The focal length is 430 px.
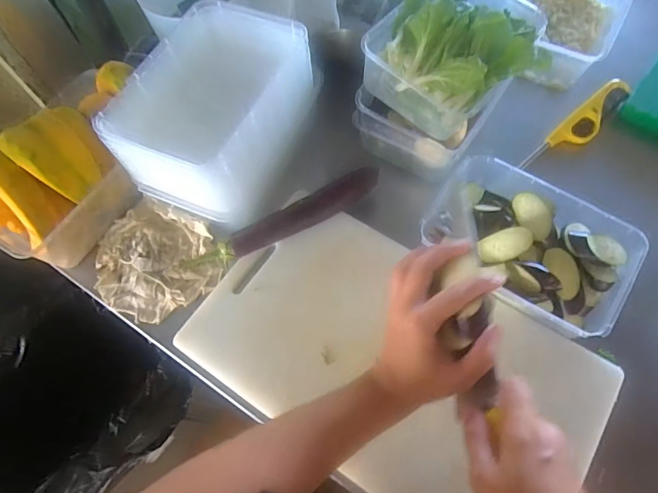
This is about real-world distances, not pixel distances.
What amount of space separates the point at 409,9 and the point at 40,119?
0.431 m

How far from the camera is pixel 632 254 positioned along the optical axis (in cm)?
47.4

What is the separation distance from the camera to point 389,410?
1.160ft

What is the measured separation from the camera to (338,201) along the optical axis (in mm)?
554

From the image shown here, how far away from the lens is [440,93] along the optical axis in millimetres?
473

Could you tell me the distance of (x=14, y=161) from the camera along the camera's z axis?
0.466m

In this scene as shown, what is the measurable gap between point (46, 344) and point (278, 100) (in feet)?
2.362

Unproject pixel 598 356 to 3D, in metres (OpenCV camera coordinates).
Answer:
(0.287, 0.118, 0.450)

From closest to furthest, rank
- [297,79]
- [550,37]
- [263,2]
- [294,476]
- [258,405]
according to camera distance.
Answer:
[294,476] → [258,405] → [297,79] → [263,2] → [550,37]

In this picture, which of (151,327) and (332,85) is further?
(332,85)

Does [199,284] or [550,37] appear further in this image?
[550,37]

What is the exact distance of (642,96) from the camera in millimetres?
609

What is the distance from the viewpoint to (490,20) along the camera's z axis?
1.540 feet

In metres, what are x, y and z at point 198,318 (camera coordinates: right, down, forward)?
(-0.152, 0.085, 0.516)

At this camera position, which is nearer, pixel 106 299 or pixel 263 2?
pixel 106 299

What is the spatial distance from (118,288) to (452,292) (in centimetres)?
40.8

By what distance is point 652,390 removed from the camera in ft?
1.506

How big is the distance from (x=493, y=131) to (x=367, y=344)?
0.434 meters

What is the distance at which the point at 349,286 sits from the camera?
0.512 metres

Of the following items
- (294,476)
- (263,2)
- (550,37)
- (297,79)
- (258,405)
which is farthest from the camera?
(550,37)

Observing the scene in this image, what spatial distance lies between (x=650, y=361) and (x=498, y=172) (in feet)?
0.900

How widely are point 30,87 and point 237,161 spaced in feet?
1.173

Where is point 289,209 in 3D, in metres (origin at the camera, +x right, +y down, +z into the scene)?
(-0.048, -0.045, 0.539)
